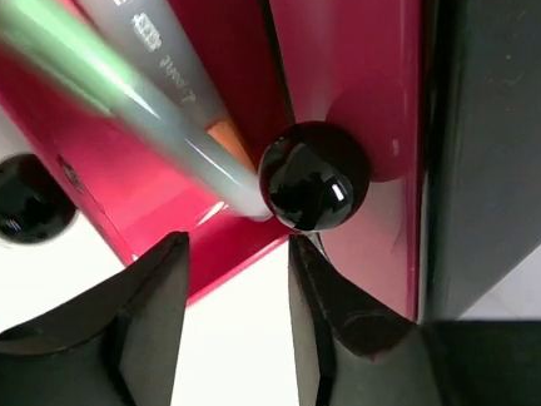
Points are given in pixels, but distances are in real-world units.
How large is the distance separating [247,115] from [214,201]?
5.0cm

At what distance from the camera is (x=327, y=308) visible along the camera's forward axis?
0.088 meters

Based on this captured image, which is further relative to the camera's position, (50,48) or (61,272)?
(61,272)

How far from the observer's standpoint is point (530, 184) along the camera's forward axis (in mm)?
152

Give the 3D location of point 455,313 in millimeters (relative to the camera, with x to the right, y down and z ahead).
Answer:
(65, 39, 175)

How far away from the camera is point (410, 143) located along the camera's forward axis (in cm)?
11.1

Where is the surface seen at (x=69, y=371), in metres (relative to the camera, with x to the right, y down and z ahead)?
(-0.024, 0.020, 0.059)

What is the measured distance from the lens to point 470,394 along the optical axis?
33 mm

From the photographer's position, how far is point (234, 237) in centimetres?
23.2

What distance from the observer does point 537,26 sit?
10.5 cm

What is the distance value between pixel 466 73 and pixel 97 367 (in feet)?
0.278

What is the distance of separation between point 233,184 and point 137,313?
109 mm

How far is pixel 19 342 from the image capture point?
66mm

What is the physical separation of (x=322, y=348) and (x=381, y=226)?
7.5cm

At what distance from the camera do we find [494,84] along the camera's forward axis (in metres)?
0.106

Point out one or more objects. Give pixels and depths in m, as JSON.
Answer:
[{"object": "black knob", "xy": [314, 174], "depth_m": 0.127}, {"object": "blurred mint marker", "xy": [64, 53], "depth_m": 0.137}, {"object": "orange-grey marker", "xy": [145, 28], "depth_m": 0.156}]

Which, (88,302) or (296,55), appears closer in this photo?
(88,302)

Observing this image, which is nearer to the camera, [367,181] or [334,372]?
[334,372]
